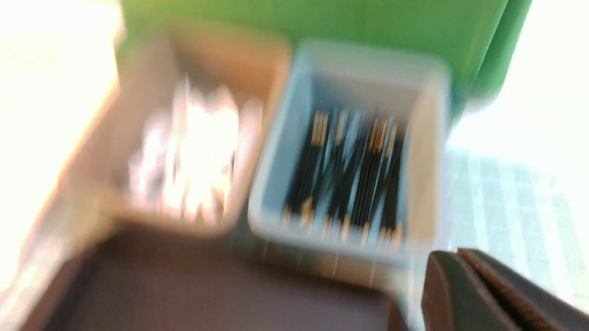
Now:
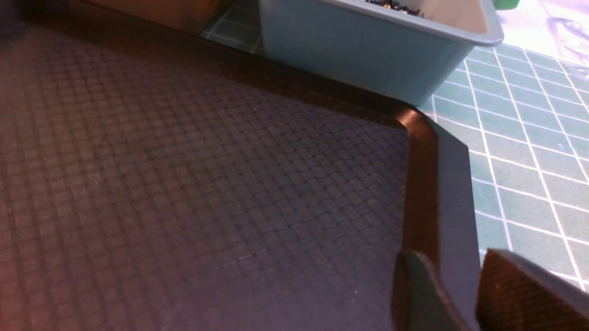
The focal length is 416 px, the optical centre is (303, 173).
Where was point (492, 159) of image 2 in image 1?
hidden
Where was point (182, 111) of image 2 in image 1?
[229, 309]
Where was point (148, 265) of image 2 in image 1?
out of view
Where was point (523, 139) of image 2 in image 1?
hidden
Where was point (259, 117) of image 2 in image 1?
[282, 301]
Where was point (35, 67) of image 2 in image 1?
[130, 290]
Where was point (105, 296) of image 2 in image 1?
out of view
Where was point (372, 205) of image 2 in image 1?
out of view
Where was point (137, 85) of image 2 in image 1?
[197, 290]
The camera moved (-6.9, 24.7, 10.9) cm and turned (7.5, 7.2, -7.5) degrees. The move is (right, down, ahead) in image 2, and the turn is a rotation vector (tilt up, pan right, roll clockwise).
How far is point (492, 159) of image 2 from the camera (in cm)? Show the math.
Match in image 1: hidden, so can't triangulate
Depth ≈ 38.1 cm
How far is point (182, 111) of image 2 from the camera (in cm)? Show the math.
Match in image 1: (229, 309)
Lens distortion: small
Corrected for the turn = (229, 309) rotated by (-7.5, -7.2, 7.5) degrees = (145, 363)
Shift in y = 363 - 111 = 252 px
Pixels from centre = 363 - 173 = 190 px
Depth = (focal length * move down - pixels from centre * move ahead) / shift = (416 * 24.7 - 190 * 10.9) / 252 = (10275.2 - 2071) / 252 = 8204.2 / 252 = 32.6 cm
